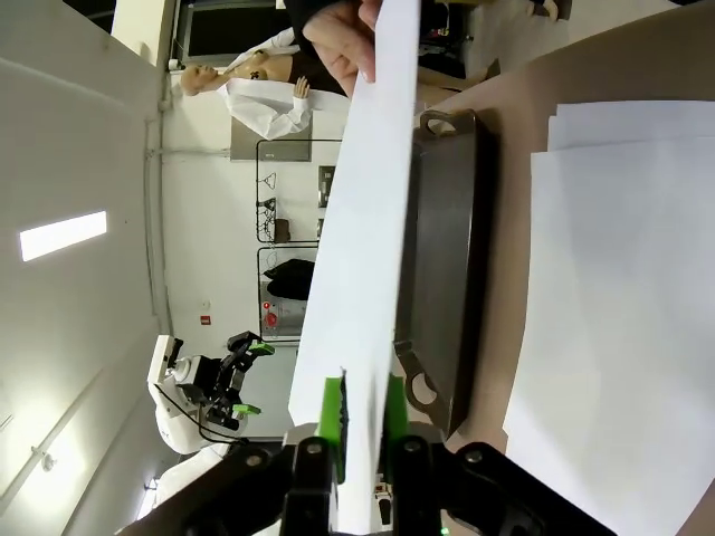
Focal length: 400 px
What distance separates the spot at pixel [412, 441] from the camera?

0.10 m

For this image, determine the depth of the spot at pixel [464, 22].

2.31 m

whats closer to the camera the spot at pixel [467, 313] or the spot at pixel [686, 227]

the spot at pixel [686, 227]

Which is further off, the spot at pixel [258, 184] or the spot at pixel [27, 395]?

the spot at pixel [258, 184]

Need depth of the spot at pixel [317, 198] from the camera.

4.33 m

